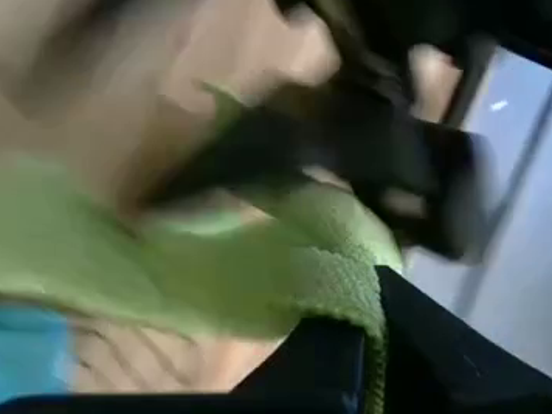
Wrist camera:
Estimate the camera's range to the surface at 191,362.
approximately 46.1 cm
Answer this for the image: the surface at 362,332 closer to the camera than the surface at 521,140? (Y/N)
Y
Distance of the surface at 389,115 from the lens?
approximately 17.1 cm
How much is the distance from the surface at 362,332 to the surface at 234,362?
approximately 42.8 cm
What is the distance between the camera and the surface at 234,362?
approximately 48.2 cm
The surface at 551,121 and the surface at 346,371: which is further from the camera?
the surface at 551,121
